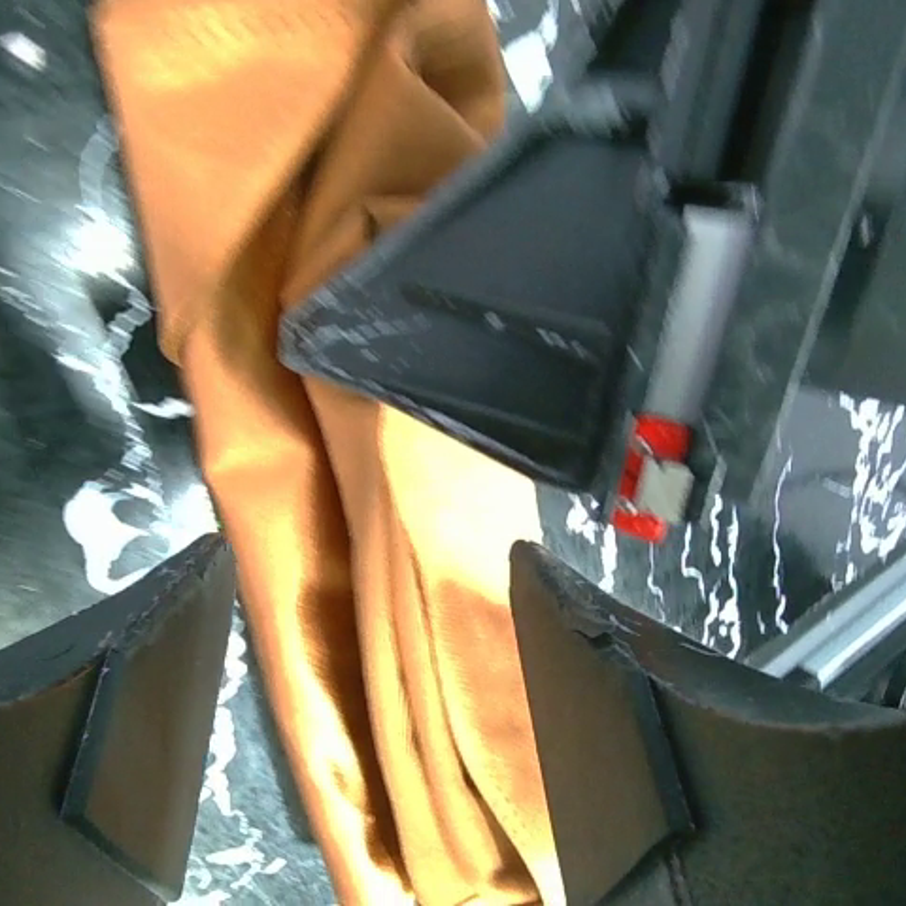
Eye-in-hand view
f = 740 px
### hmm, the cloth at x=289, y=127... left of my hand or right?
Left.

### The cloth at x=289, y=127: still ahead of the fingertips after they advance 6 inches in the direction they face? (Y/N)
N.

